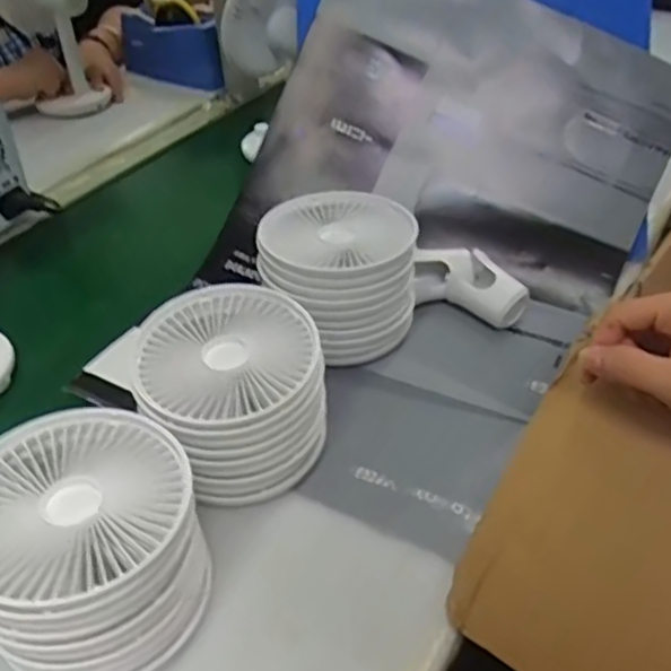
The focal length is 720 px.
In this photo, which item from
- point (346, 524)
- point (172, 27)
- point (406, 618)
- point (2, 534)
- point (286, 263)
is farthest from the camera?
point (172, 27)

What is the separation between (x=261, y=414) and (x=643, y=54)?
547 mm

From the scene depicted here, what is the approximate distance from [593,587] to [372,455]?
19.9cm

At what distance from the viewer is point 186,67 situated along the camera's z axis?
45.64 inches

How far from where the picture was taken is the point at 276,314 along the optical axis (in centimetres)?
54.6

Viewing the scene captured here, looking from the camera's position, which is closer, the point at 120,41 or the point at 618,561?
the point at 618,561

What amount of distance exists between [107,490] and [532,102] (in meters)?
0.56

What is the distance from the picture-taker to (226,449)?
482 mm

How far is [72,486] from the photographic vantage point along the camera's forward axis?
419mm

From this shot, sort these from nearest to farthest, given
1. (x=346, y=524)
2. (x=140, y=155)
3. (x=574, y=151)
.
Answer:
1. (x=346, y=524)
2. (x=574, y=151)
3. (x=140, y=155)

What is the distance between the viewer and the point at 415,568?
0.48m

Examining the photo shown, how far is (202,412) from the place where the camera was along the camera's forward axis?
1.549ft

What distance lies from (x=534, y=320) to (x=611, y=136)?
8.40 inches

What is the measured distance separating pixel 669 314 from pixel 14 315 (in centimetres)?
73.7

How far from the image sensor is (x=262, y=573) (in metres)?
0.48

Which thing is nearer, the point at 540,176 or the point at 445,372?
the point at 445,372

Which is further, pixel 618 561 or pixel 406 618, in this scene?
pixel 406 618

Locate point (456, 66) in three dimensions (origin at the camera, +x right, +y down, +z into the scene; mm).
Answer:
(128, -284, 754)

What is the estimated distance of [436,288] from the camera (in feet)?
2.22

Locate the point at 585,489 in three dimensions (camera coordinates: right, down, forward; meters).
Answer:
(0.143, 0.088, 0.408)

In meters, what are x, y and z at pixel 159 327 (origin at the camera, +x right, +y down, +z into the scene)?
(-0.131, -0.006, 0.535)

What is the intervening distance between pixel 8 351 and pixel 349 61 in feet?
1.48

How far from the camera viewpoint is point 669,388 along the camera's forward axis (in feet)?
1.27
